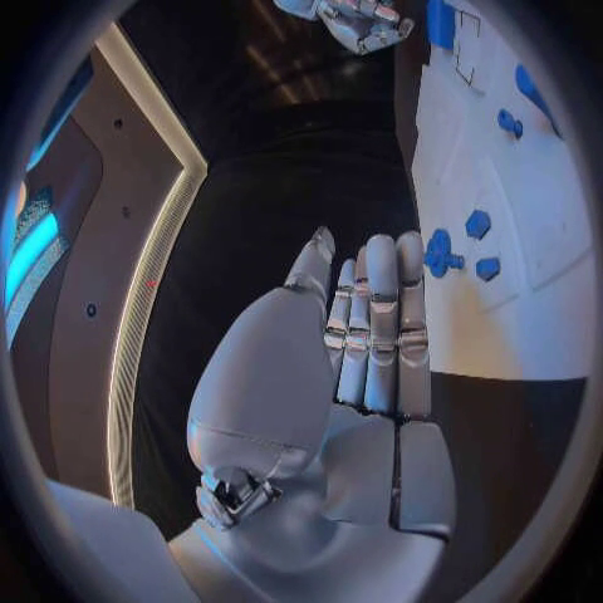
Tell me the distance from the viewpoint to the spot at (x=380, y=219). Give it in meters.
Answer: 0.70 m
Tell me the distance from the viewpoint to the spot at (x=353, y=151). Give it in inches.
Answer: 33 in
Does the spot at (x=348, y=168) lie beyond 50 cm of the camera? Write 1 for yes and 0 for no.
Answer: 1
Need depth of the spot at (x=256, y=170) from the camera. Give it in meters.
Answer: 1.08 m
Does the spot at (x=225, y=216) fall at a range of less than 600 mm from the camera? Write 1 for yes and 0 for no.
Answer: 0
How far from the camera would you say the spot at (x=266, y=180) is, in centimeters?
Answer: 101 cm
